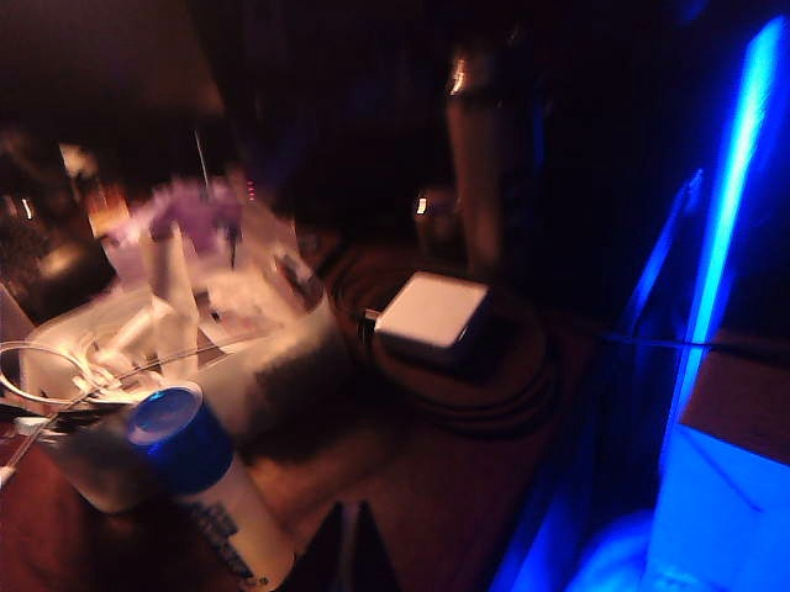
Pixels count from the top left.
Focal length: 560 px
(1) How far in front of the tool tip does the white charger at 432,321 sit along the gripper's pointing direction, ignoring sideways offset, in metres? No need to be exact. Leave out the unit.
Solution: 0.33
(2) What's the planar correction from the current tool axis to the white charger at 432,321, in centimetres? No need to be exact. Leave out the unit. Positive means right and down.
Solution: 3, 18
